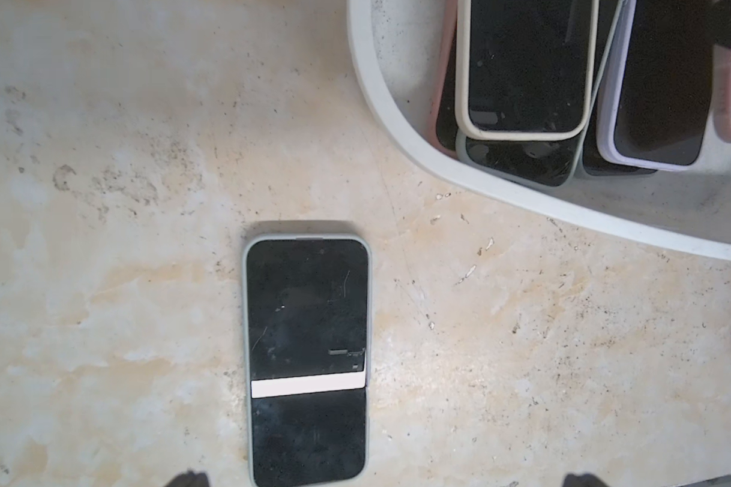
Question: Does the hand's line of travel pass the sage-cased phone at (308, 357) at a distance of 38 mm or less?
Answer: No

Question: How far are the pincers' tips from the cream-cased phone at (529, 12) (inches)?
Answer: About 8 in

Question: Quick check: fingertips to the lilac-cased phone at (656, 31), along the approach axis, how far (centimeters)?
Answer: About 19 cm

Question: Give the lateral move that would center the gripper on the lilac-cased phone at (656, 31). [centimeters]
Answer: 16 cm to the right

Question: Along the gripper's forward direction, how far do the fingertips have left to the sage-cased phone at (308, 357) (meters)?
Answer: About 0.12 m

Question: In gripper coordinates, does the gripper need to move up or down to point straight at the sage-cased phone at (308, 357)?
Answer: Down

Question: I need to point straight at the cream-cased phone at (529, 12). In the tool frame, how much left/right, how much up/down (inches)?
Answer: 3 in to the right / 4 in up

